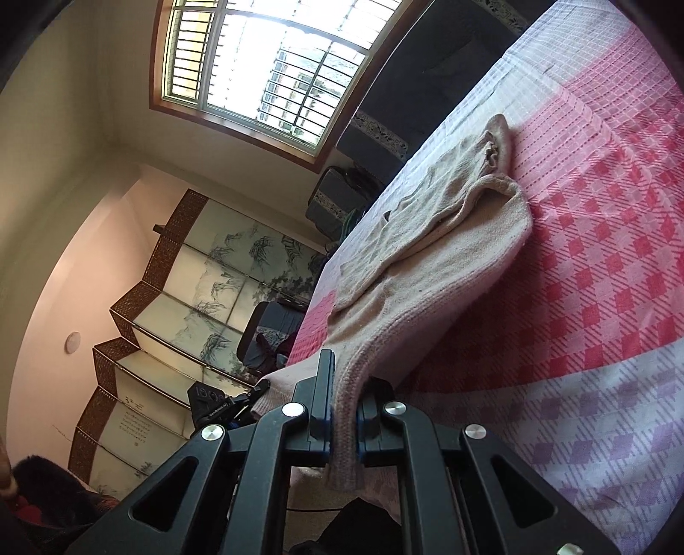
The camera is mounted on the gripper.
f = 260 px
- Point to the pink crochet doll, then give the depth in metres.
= Not in this picture.
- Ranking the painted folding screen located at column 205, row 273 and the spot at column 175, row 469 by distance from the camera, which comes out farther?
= painted folding screen located at column 205, row 273
